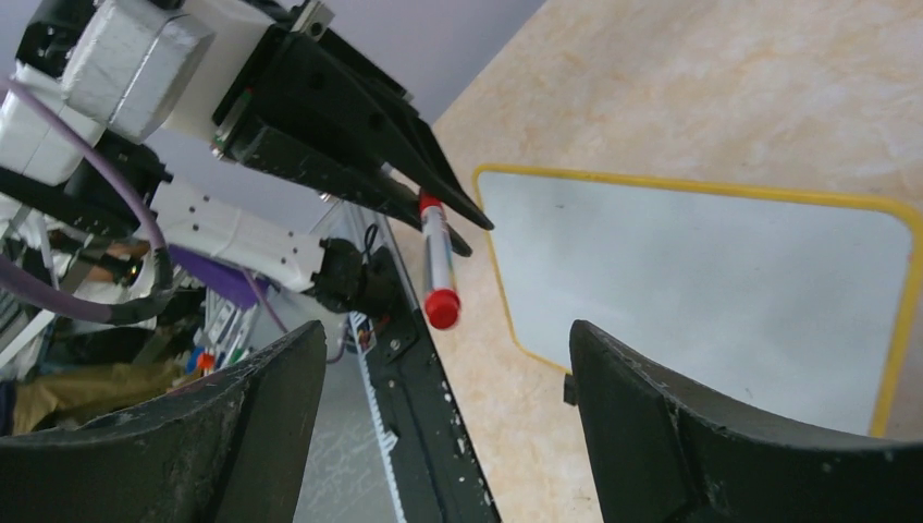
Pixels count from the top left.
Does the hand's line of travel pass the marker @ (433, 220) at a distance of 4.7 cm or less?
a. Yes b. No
a.
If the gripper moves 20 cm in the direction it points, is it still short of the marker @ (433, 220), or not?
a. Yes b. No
b.
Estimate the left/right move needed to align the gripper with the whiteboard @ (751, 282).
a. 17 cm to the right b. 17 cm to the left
a.
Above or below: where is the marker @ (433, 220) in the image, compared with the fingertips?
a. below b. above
b.
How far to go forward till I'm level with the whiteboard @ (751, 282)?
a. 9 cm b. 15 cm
a.
